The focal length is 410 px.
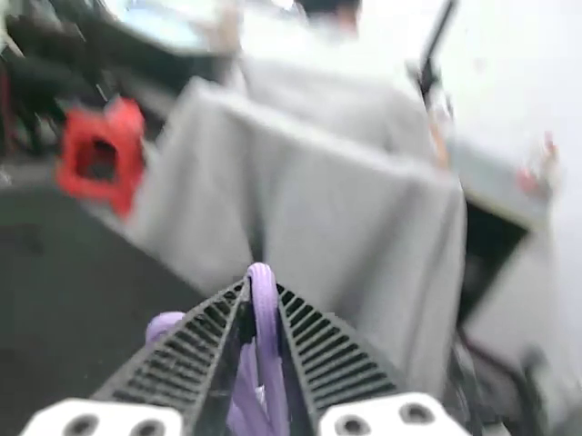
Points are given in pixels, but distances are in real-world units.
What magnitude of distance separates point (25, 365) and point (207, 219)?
341mm

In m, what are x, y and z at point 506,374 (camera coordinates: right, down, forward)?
(0.920, 0.670, 1.717)

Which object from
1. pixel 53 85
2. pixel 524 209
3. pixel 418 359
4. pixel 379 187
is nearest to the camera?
pixel 379 187

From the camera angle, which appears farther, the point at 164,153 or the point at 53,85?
the point at 53,85

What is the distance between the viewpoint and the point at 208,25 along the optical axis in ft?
7.25

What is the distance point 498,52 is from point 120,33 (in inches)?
71.59

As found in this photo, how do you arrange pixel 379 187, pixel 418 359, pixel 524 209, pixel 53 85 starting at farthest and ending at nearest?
pixel 53 85 → pixel 524 209 → pixel 418 359 → pixel 379 187

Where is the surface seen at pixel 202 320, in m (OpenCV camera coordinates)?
(-0.023, 0.030, 0.114)

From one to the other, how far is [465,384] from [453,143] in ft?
3.36

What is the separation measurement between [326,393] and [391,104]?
30.45 inches

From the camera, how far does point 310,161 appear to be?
620 mm

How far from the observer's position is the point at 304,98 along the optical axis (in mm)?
785

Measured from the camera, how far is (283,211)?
0.67 m

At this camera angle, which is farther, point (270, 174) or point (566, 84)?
point (566, 84)

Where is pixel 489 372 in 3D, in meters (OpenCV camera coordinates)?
(0.844, 0.656, 1.704)

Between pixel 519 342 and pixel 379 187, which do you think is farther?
pixel 519 342

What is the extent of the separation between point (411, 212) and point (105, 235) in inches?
18.82

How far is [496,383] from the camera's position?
1.65m

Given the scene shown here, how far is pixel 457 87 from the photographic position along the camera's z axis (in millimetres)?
1791

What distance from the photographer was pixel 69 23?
208.6 centimetres

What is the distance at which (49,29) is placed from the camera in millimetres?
1970

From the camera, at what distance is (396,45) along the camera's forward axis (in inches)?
72.55

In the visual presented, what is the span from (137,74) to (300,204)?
220.1 cm
